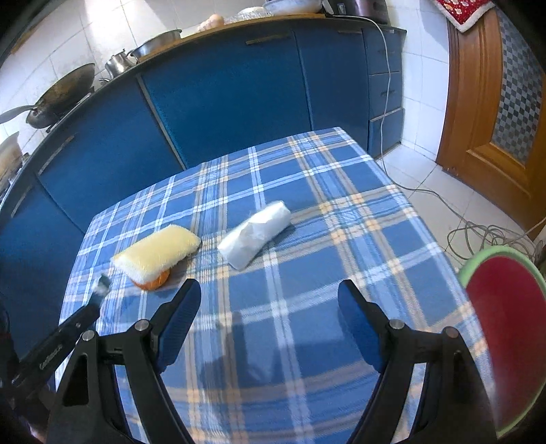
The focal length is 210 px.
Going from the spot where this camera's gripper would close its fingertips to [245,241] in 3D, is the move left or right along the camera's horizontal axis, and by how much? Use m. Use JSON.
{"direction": "left", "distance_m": 0.023}

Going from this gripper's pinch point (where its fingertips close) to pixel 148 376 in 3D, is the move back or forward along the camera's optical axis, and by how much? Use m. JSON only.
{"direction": "back", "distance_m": 0.084}

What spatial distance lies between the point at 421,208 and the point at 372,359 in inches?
40.21

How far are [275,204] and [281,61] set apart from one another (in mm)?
565

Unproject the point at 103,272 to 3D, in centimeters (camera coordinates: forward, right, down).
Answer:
(24.2, -25.9, 7.2)

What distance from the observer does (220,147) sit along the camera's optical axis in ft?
1.876

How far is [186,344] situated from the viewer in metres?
0.155

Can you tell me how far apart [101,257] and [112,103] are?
0.360 meters

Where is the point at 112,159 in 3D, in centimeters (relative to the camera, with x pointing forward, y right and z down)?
(40.4, -40.7, -17.1)

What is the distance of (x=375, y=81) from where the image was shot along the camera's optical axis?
71.7 cm

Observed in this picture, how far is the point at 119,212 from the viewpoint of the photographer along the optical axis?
0.333 meters

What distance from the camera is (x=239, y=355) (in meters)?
0.142

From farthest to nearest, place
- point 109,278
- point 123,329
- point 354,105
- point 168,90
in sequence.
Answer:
point 354,105 → point 168,90 → point 109,278 → point 123,329

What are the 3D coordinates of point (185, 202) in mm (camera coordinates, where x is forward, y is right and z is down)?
(286, -124, -34)

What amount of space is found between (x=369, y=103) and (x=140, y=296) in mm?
1076

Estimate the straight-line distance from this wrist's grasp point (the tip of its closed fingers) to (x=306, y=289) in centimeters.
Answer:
4.9

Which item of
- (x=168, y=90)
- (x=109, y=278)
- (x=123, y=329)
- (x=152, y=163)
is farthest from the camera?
(x=152, y=163)

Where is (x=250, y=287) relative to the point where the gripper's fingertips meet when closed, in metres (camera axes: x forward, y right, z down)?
(0.051, -0.019, 0.018)

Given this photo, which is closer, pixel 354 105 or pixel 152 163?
pixel 152 163

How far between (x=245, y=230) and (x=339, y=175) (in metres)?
0.140

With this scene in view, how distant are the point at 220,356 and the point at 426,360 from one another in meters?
0.147

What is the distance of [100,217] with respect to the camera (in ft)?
1.169

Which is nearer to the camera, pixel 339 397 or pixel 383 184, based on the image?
pixel 339 397

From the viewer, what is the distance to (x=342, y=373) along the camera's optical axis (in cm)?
11.5

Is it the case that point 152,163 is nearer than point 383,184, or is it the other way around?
point 383,184

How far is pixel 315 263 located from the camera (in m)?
0.179

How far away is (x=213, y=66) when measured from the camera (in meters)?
0.408
